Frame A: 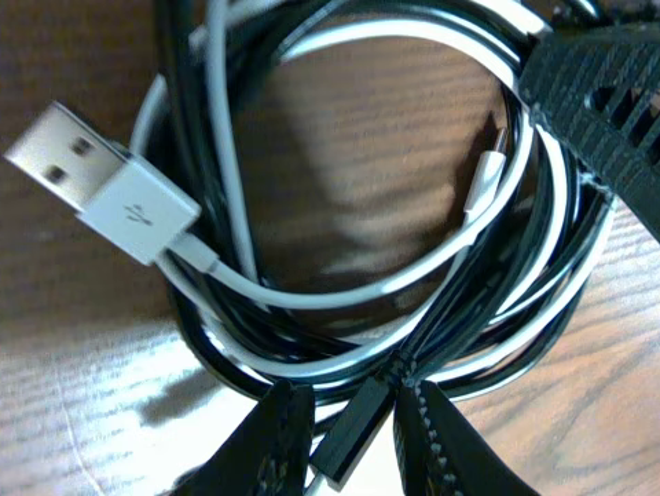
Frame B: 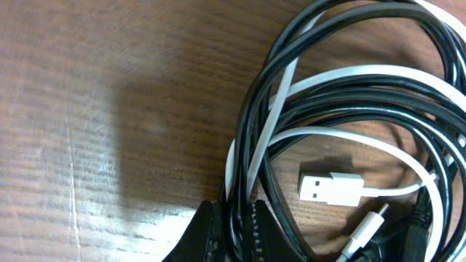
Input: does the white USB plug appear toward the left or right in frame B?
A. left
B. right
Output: B. right
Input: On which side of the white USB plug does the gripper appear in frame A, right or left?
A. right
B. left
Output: A. right
